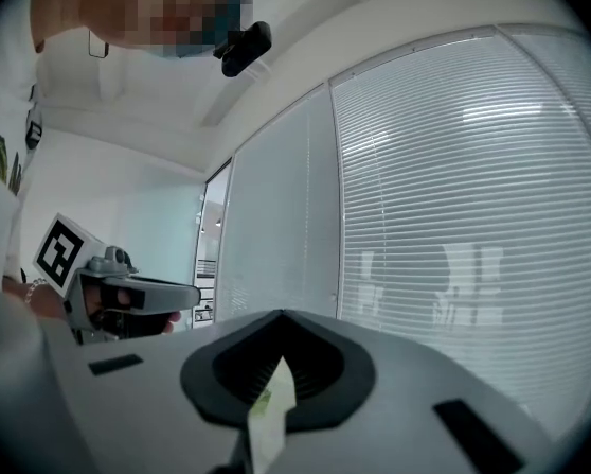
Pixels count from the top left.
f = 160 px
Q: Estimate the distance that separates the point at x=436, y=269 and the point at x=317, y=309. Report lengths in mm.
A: Approximately 459 millimetres.
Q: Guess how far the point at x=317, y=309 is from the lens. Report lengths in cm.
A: About 63.3 centimetres from the camera.
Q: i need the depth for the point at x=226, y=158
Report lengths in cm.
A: It's about 164.6 centimetres away.
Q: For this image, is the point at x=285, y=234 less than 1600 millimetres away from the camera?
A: Yep
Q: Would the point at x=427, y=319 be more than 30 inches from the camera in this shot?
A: Nope
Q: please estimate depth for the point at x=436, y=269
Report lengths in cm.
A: Maybe 38.1 centimetres.
